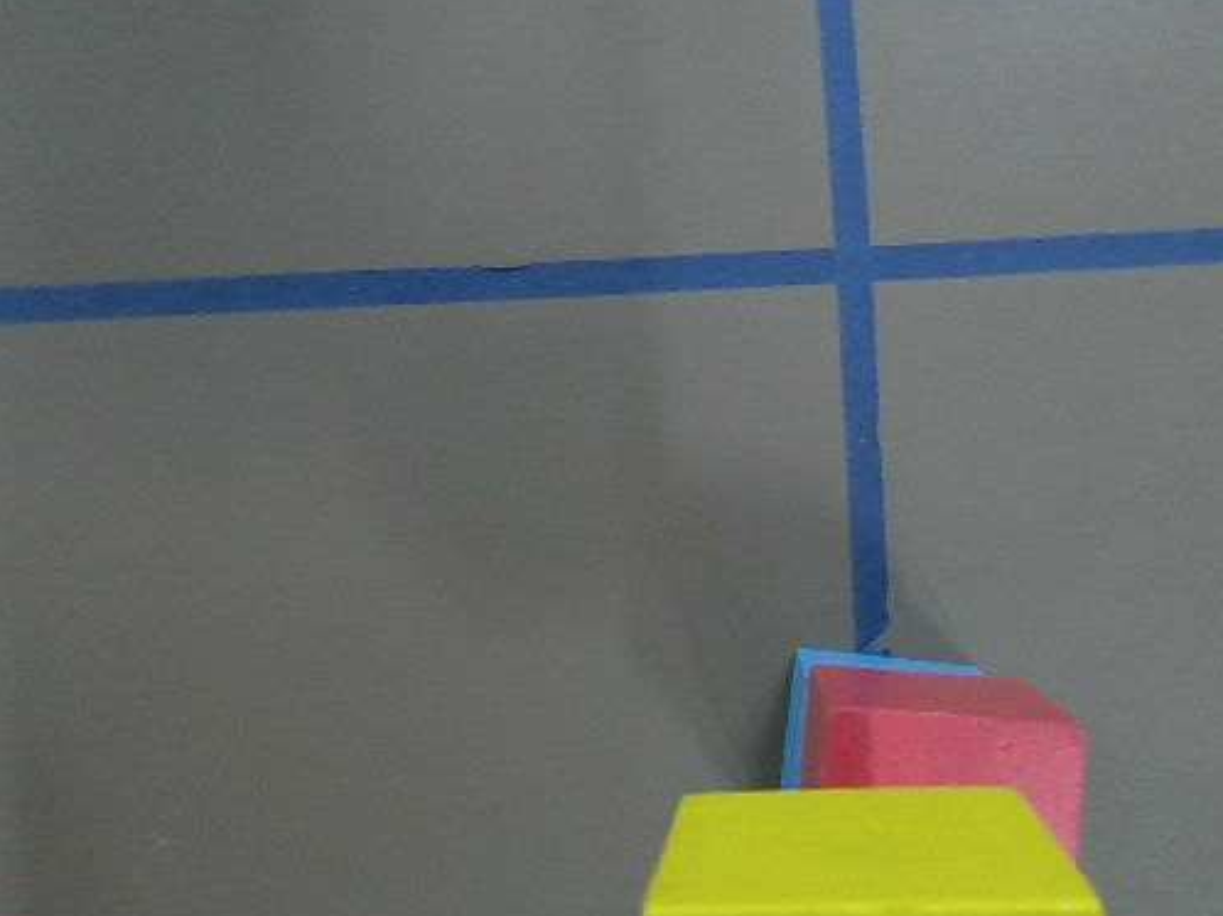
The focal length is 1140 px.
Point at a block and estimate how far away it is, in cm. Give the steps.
Position in the image: (848, 887)
Endpoints: (649, 890), (1091, 890)
Size in pixels = 1091 - 649 = 442 px
Actual size ≈ 5.2 cm
Depth = focal length · actual size / size in pixels = 1140 · 5.2 / 442 = 13.4 cm
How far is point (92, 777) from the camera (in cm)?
30.4
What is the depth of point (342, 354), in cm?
31.0
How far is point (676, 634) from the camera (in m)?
0.309
